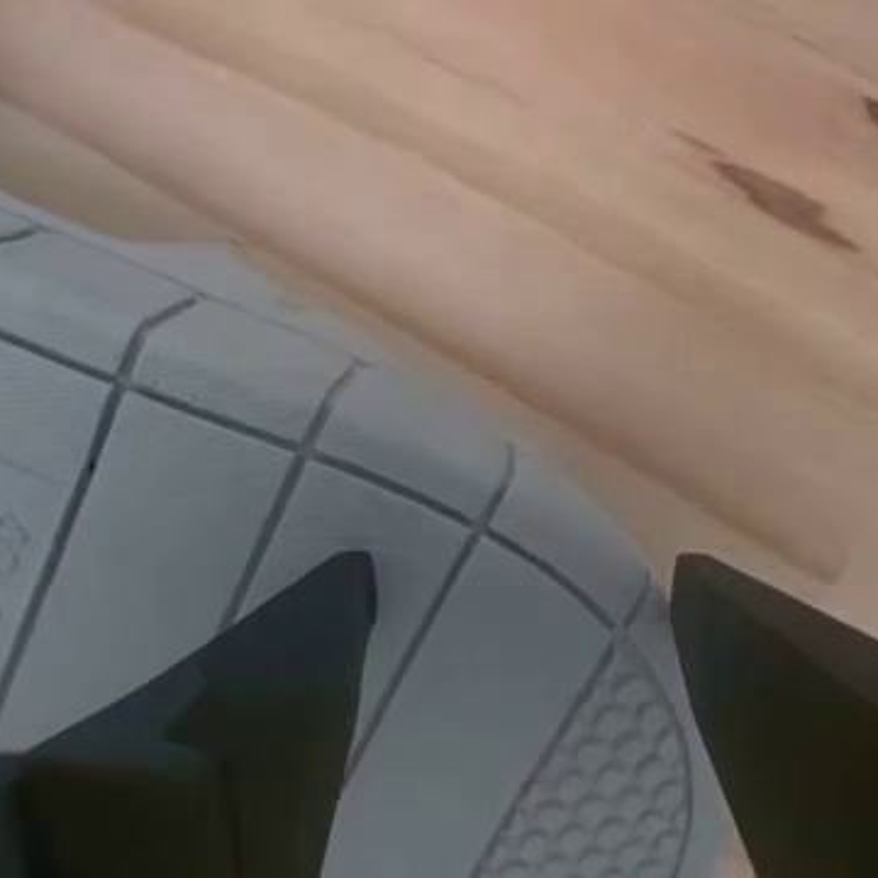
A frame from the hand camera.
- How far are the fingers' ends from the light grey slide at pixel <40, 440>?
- Something like 0.067 m.
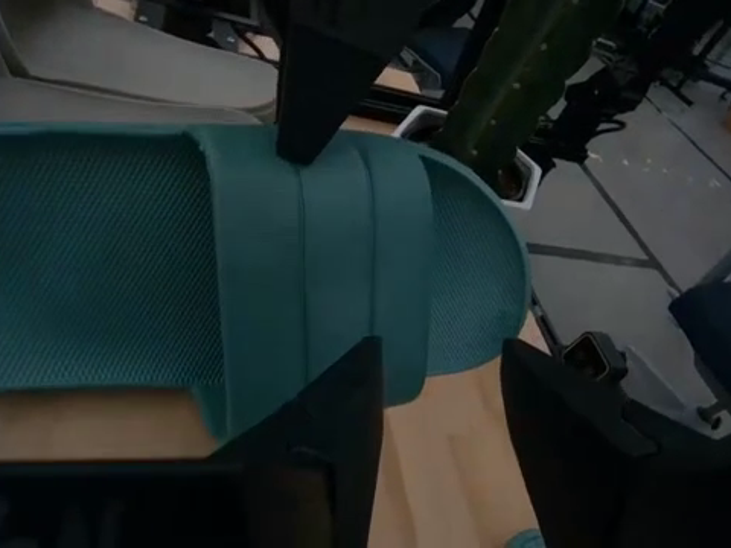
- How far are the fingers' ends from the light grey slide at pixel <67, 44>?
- Something like 0.293 m.
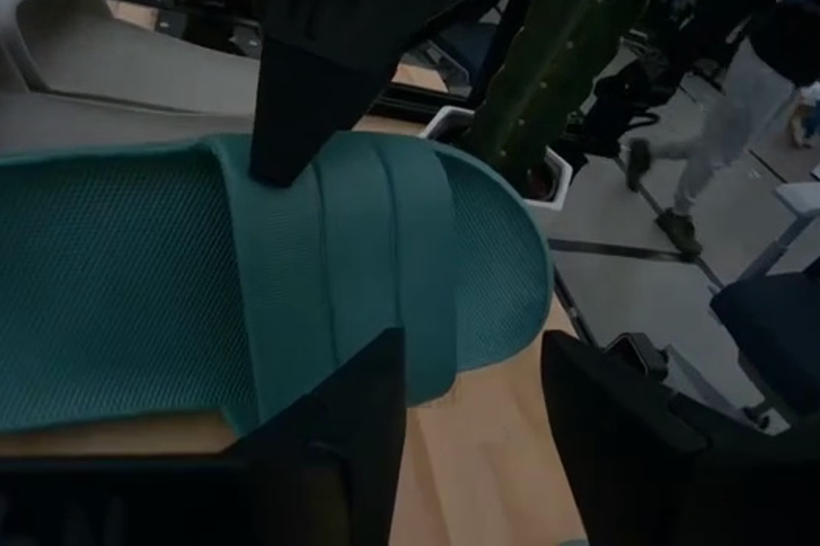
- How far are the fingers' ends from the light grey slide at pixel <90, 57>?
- Something like 0.292 m.
